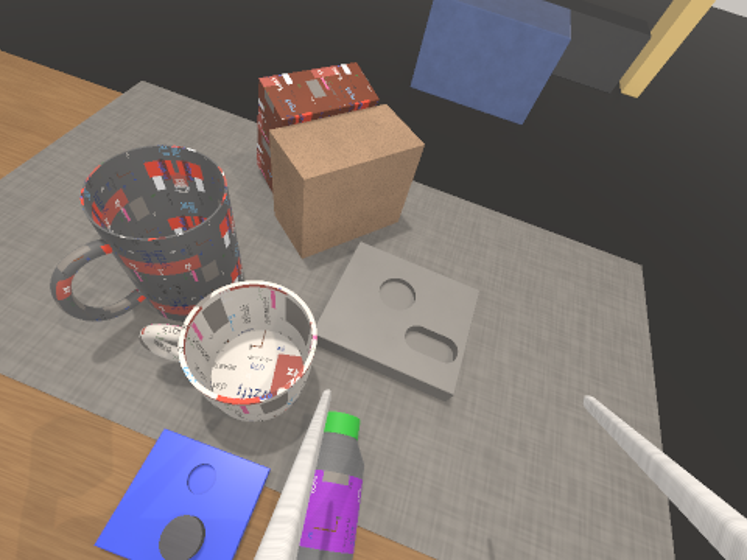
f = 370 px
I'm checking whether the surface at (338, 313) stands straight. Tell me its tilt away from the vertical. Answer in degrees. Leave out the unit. 90
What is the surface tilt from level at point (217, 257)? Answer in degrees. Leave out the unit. 89
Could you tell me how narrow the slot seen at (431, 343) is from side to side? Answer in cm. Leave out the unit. 2.3
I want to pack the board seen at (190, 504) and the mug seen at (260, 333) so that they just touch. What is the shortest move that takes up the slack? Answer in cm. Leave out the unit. 2.1
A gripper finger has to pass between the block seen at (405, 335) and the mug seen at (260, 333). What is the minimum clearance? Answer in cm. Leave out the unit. 0.9
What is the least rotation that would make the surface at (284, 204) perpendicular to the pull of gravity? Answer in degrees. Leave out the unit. 90
